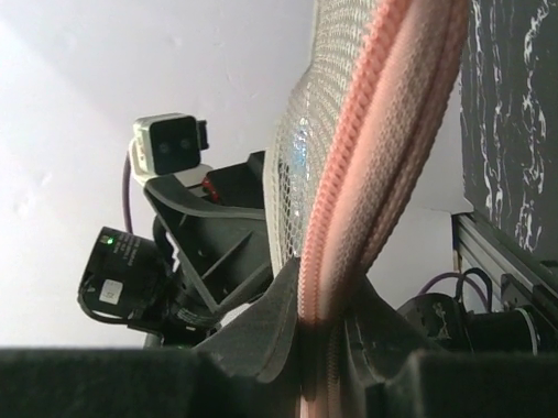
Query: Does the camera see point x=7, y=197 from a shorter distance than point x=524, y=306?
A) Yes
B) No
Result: B) No
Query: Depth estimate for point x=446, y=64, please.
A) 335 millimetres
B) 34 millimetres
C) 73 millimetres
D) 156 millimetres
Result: C) 73 millimetres
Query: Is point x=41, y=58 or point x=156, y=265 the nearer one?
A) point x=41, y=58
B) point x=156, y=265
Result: B) point x=156, y=265
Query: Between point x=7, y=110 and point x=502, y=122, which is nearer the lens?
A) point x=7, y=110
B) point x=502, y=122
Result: B) point x=502, y=122
